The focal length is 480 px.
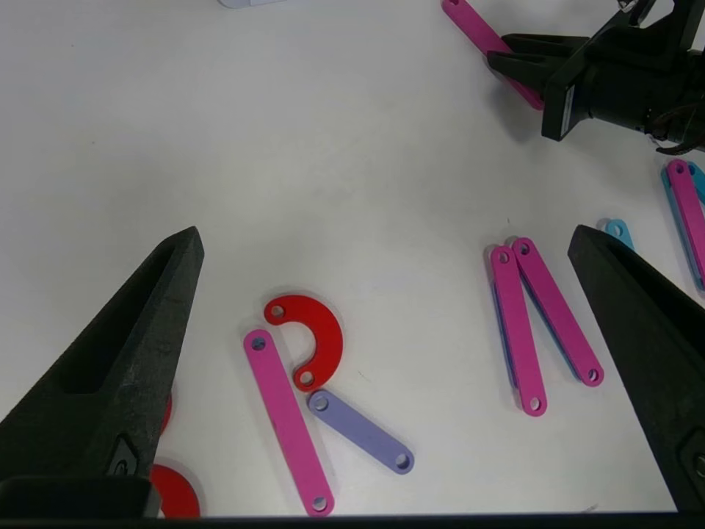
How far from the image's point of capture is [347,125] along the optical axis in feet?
1.228

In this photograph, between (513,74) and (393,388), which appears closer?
(393,388)

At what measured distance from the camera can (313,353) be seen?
33.6 centimetres

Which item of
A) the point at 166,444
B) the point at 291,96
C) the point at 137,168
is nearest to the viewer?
the point at 166,444

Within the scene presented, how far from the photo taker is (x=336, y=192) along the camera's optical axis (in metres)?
0.362

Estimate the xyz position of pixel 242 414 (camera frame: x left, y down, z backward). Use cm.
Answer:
(7.4, 10.1, -32.0)

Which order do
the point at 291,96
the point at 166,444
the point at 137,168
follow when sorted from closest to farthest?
1. the point at 166,444
2. the point at 137,168
3. the point at 291,96

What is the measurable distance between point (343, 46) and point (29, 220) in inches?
10.52

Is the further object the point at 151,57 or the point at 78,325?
the point at 151,57

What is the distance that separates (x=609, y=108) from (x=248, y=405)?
0.330 m

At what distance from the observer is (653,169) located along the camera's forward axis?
427 mm

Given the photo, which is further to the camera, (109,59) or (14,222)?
(109,59)

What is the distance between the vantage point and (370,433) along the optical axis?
1.084ft

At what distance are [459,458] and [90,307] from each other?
27.8cm

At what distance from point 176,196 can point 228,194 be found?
36mm

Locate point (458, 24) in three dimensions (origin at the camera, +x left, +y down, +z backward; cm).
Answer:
(-9.3, -20.9, -40.9)

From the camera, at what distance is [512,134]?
40.4cm

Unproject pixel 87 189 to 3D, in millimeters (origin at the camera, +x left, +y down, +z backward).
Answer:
(184, -52, -326)

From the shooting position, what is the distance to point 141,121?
1.122 feet

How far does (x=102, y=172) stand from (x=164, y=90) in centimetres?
7.7

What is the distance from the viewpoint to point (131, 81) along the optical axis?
0.346m

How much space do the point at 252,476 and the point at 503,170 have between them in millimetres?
303

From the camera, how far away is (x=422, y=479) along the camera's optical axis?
1.108ft
